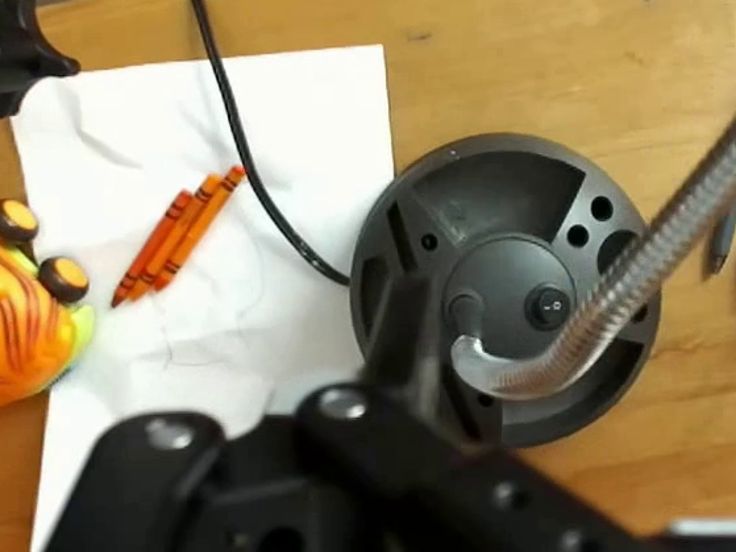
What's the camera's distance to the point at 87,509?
About 10.2cm.
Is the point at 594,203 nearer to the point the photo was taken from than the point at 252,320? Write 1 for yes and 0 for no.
1
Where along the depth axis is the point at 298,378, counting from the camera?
About 57.7cm.
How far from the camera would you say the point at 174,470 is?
About 10.7cm.
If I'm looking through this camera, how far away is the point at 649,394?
About 55.8cm.
